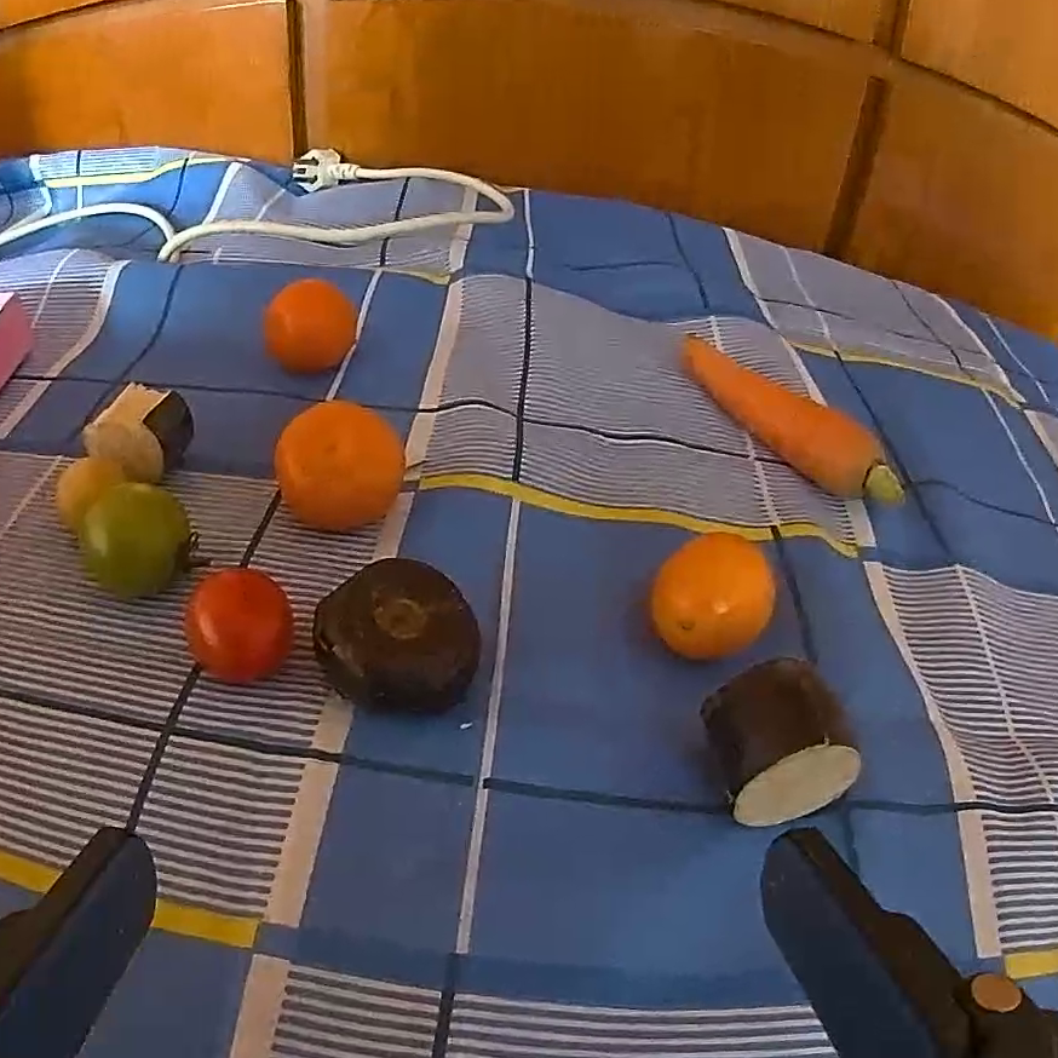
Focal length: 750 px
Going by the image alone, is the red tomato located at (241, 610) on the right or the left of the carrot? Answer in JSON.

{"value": "left"}

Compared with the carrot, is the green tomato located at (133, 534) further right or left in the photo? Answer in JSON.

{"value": "left"}

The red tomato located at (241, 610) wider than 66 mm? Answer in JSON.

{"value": false}

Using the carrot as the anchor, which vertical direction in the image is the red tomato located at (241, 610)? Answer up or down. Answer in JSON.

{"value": "down"}

